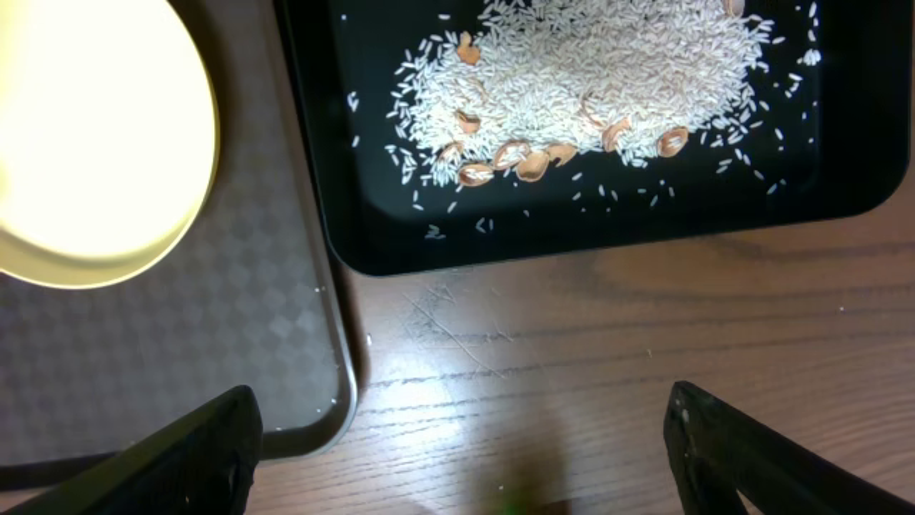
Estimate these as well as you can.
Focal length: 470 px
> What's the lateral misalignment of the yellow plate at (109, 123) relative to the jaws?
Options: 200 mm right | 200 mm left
200 mm left
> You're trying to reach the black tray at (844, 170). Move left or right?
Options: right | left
right
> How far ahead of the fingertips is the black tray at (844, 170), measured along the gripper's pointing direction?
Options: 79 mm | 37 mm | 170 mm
170 mm
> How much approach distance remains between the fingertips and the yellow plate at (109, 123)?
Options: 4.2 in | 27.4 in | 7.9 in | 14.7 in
7.9 in
